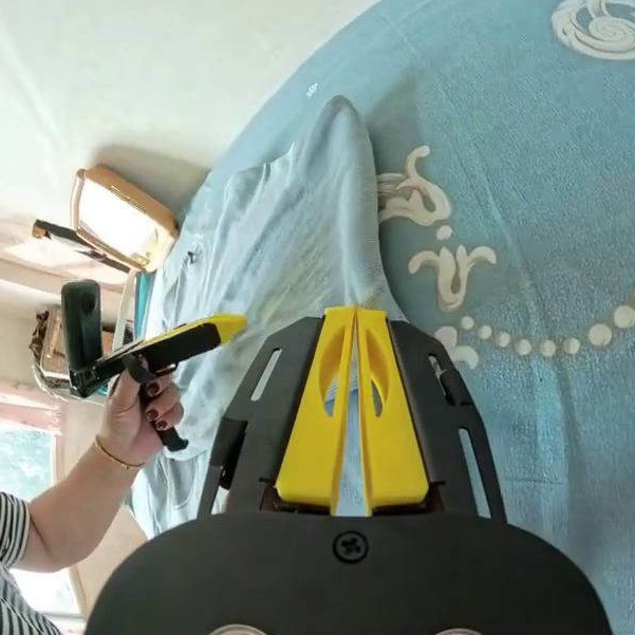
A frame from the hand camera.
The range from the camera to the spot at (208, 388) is 33.7 centimeters.
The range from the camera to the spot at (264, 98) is 50.6 centimeters.
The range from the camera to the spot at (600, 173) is 9.8 centimeters.
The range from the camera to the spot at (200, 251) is 57.6 centimeters.
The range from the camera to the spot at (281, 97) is 44.2 centimeters.
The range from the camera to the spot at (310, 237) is 26.8 centimeters.
